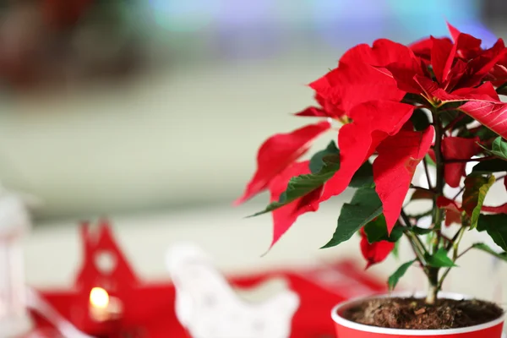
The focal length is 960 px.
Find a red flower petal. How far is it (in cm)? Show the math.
Position in the image: (399, 168)
Edges: (387, 229), (411, 131)
Apparent span = √((411 − 387)² + (229 − 131)²) = 101 px
Real span ≈ 6.6 cm
Distance = focal length × real span ÷ apparent span = 960 × 6.6 ÷ 101 = 62.7 cm
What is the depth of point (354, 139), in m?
0.634
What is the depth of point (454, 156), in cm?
68.2
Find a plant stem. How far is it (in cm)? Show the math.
Position in the image: (436, 210)
Edges: (433, 303), (436, 111)
Apparent span = √((436 − 433)² + (303 − 111)²) = 192 px
Real span ≈ 14.2 cm
Distance = focal length × real span ÷ apparent span = 960 × 14.2 ÷ 192 = 71.0 cm
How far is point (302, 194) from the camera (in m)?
0.669
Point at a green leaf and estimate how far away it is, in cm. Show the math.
Position in the image: (305, 183)
Edges: (249, 216), (339, 160)
Apparent span = √((339 − 249)² + (216 − 160)²) = 106 px
Real span ≈ 7.3 cm
Distance = focal length × real span ÷ apparent span = 960 × 7.3 ÷ 106 = 66.1 cm
